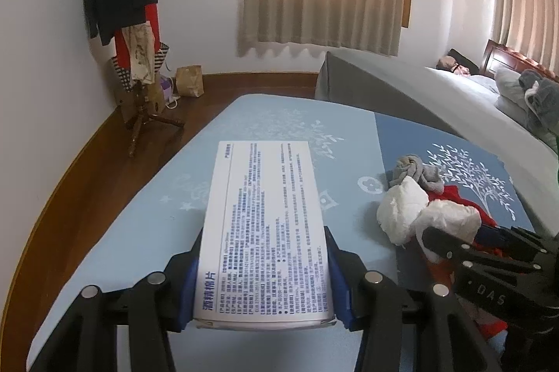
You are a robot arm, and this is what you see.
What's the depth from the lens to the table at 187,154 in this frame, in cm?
29.9cm
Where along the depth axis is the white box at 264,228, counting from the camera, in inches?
4.1in
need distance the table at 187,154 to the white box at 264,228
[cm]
22.5cm
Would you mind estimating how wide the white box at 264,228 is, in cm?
5.4cm
